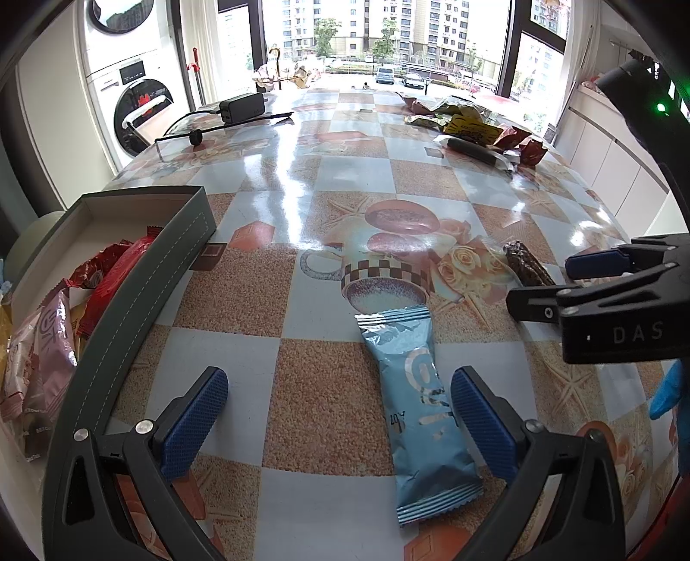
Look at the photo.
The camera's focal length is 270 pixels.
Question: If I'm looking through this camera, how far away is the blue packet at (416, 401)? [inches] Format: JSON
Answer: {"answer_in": 3.7}

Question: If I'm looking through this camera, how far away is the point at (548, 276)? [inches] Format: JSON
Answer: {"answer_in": 5.0}

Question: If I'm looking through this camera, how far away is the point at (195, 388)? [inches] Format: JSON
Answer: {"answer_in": 3.4}

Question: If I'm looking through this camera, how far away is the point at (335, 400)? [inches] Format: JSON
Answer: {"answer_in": 4.2}

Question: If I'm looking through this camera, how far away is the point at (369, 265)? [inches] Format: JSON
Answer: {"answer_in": 5.9}

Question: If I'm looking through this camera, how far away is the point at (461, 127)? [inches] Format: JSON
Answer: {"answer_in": 10.2}

